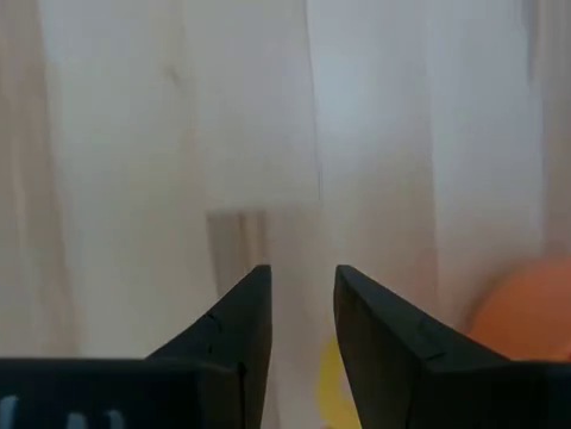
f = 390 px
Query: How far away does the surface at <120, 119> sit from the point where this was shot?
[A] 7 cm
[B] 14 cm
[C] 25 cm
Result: [B] 14 cm
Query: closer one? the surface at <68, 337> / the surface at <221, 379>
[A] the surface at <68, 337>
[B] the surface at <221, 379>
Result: [B] the surface at <221, 379>
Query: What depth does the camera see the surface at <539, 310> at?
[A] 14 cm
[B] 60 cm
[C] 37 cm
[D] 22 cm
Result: [A] 14 cm
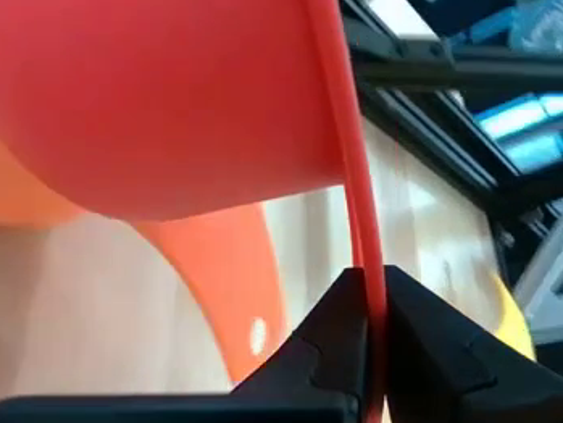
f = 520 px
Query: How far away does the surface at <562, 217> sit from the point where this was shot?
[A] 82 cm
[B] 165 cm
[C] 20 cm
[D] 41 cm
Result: [D] 41 cm
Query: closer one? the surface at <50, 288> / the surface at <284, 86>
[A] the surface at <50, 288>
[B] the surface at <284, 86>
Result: [B] the surface at <284, 86>
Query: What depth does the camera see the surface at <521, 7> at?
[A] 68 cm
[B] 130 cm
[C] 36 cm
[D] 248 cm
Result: [D] 248 cm
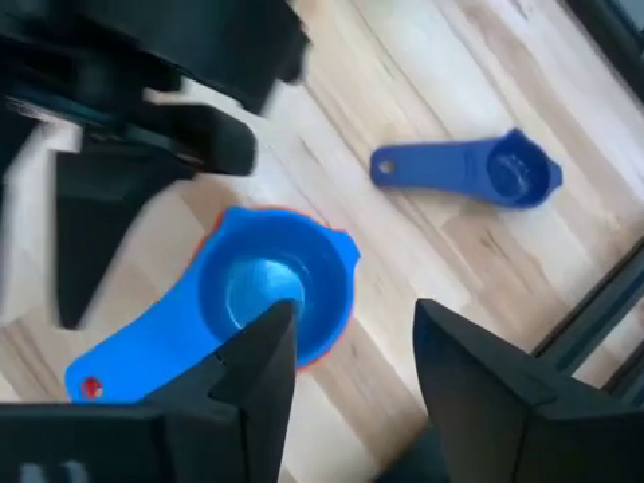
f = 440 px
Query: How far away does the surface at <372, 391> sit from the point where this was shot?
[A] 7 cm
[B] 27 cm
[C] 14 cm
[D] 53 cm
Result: [B] 27 cm
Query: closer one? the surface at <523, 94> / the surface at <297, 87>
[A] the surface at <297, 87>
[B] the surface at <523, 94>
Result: [A] the surface at <297, 87>
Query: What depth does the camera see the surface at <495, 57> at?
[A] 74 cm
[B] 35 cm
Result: [B] 35 cm
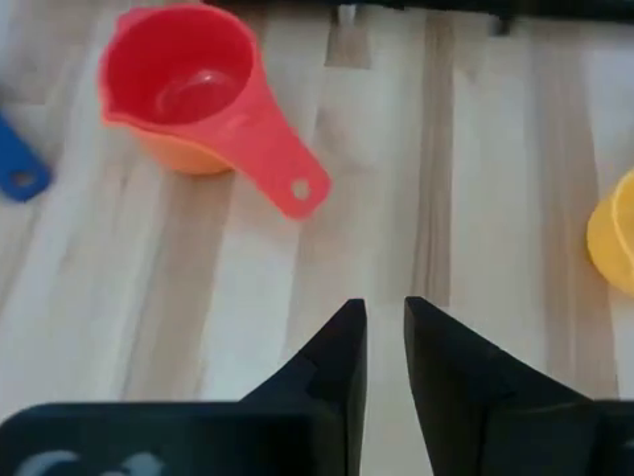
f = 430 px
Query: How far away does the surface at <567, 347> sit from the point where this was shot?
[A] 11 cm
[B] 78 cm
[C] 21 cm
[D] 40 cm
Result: [C] 21 cm
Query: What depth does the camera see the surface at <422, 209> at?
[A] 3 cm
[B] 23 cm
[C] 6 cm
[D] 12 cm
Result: [B] 23 cm
